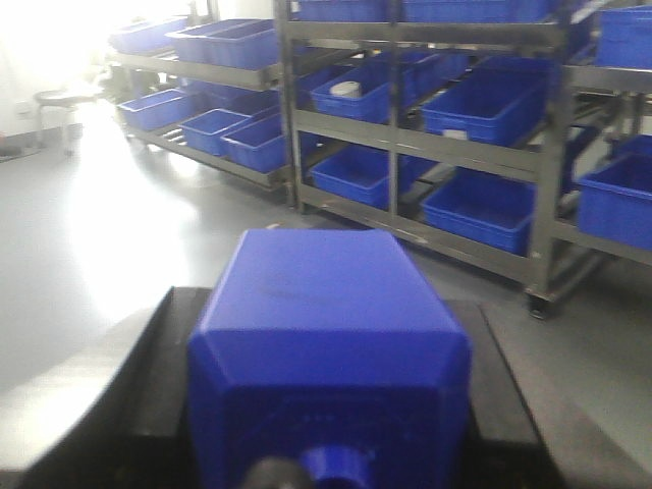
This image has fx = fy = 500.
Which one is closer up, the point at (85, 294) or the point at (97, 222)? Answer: the point at (85, 294)
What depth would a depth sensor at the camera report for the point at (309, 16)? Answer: 2.32 m
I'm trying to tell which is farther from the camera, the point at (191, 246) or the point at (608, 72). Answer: the point at (191, 246)
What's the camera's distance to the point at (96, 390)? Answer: 0.07 m
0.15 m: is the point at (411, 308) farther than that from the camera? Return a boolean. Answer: false
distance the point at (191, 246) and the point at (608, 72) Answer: 1.84 m
